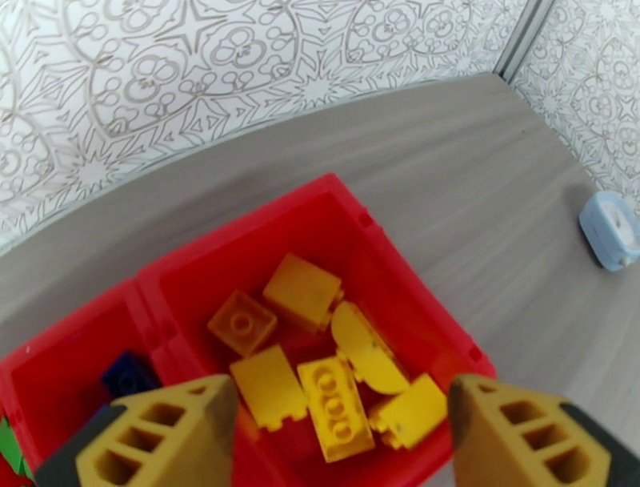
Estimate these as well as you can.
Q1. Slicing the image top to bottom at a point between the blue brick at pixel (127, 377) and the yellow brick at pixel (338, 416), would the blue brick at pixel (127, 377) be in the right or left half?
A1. Left.

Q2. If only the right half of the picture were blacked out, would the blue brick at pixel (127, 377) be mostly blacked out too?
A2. No.

